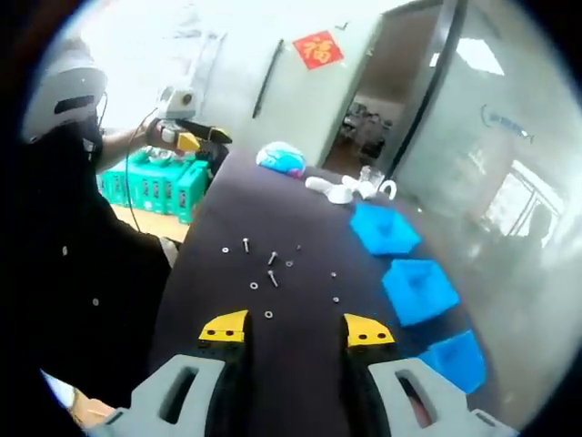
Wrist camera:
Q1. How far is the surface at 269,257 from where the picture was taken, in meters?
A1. 0.30

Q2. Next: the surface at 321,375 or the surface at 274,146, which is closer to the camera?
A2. surface at 321,375

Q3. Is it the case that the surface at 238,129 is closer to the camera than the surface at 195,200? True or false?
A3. false

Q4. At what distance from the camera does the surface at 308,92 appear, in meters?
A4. 1.35

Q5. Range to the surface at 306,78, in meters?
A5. 1.28

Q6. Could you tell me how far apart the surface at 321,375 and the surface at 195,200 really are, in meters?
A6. 1.41

